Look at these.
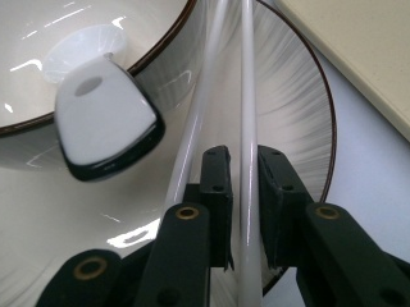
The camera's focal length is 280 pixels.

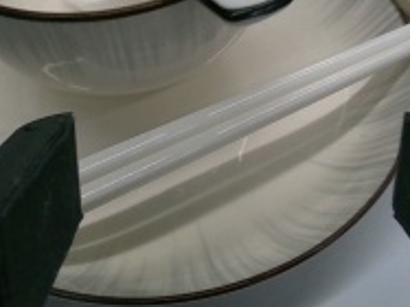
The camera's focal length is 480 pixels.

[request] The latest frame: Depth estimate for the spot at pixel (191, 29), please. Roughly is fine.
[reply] 13 cm
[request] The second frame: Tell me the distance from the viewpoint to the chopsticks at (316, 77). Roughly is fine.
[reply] 15 cm
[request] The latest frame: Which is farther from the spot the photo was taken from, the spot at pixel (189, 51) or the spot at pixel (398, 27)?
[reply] the spot at pixel (398, 27)
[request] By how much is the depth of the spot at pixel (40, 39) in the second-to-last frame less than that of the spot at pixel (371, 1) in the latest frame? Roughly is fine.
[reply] 5 cm
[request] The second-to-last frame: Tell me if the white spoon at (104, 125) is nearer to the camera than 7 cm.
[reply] yes
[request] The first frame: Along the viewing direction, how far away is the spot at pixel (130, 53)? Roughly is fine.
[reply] 14 cm
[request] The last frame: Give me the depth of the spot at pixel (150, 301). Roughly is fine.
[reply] 12 cm
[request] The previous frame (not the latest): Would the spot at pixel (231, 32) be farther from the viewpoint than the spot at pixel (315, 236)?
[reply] yes
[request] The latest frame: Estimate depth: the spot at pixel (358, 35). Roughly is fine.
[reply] 18 cm
